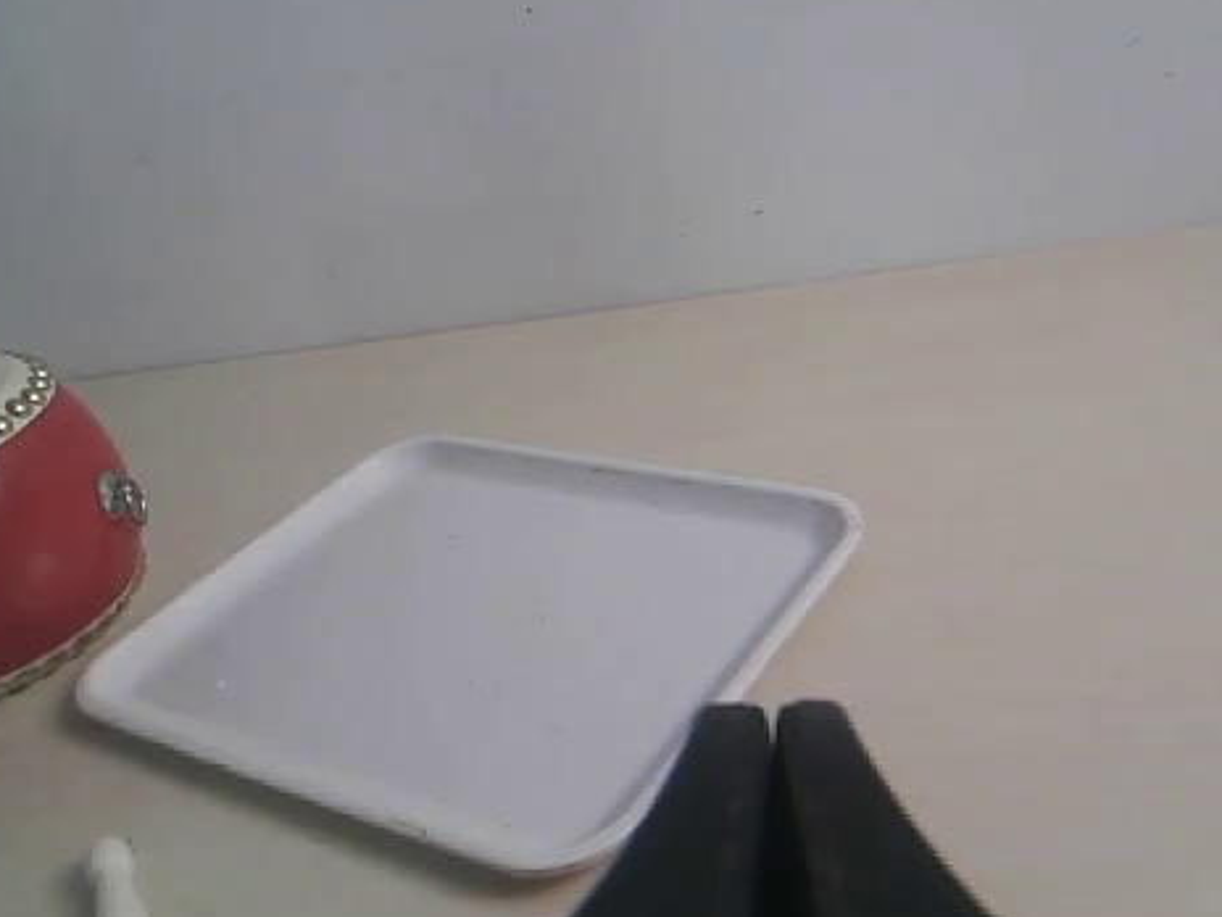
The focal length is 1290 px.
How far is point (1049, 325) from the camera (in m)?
0.617
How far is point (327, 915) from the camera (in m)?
0.384
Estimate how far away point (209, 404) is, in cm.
73.3
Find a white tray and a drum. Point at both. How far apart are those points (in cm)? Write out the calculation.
White tray: pixel (467, 649), depth ~ 48.3 cm
Drum: pixel (35, 509), depth ~ 51.3 cm
Gap across the image ~ 18.2 cm
Depth gap = 51.3 - 48.3 = 3.0 cm
Total distance = sqrt(gap across the image**2 + depth gap**2) = sqrt(18.2**2 + 3.0**2) = 18.4 cm
